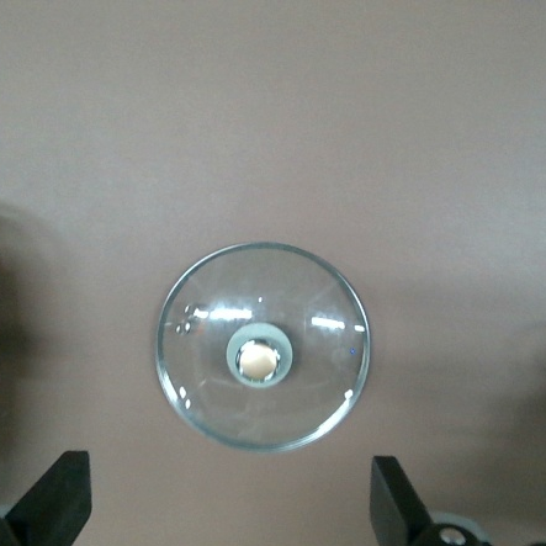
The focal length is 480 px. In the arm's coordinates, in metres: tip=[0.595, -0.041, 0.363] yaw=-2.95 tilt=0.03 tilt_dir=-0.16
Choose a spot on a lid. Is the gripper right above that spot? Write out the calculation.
Lid: at (264, 339)
Going straight down, the gripper lands at: (261, 335)
Error right in the picture ≈ 0.003 m
Error up in the picture ≈ -0.004 m
Picture right, in the arm's axes = (cos(yaw), sin(yaw)) = (cos(-2.95), sin(-2.95)) = (-0.982, -0.190)
Picture up, in the arm's axes = (-sin(yaw), cos(yaw)) = (0.190, -0.982)
Move = error right × picture right + error up × picture up = 0.003 × (-0.982, -0.190) + (-0.004) × (0.190, -0.982) = (-0.004, 0.003) m
New position = tip + move = (0.595, -0.041) + (-0.004, 0.003) = (0.591, -0.038) m
Length of the move = √((-0.004)² + 0.003²) = 0.005 m
Lined up (within 0.02 m)? 0.005 < 0.02, so yes
